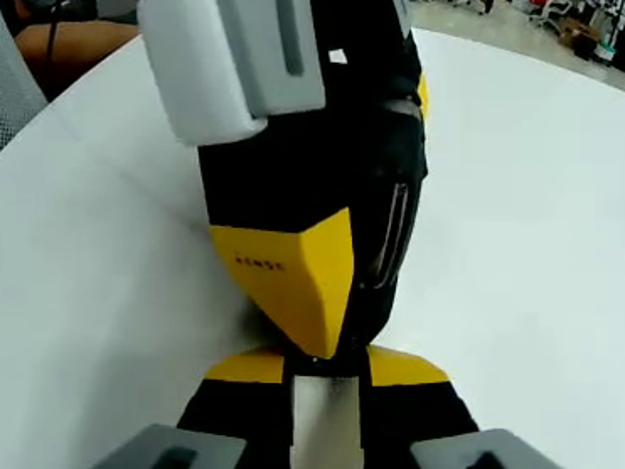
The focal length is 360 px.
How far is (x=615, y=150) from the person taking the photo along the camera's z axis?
25.0 cm

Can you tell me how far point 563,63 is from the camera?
2.56m

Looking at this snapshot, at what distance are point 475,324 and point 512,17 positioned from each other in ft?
16.48

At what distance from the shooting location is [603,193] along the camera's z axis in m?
0.21

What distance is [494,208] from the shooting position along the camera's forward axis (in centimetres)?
19.0

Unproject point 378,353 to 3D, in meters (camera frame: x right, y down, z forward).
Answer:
(0.020, 0.037, 0.105)

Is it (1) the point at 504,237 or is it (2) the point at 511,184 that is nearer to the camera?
(1) the point at 504,237

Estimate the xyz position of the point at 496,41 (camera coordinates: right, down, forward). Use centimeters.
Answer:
(171.2, -174.2, 262.7)

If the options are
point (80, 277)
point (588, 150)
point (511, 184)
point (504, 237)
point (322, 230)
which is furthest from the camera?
point (588, 150)

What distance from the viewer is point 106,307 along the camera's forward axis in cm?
13.7

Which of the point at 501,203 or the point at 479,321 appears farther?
the point at 501,203

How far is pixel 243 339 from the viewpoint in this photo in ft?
0.45

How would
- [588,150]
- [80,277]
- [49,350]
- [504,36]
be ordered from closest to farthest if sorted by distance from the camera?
[49,350], [80,277], [588,150], [504,36]

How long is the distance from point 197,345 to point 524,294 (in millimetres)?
150

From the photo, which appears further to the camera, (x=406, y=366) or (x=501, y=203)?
(x=501, y=203)

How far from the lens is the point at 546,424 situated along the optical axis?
11.0 cm

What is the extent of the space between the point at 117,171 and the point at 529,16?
17.823 feet

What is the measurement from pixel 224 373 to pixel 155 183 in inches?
5.24

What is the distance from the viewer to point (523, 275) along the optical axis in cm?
15.9

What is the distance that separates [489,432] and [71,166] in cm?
24.8

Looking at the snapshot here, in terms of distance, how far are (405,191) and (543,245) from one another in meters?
0.13

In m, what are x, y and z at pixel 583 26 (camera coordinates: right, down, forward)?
(3.313, -2.388, 2.820)

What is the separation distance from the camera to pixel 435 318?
0.14 m
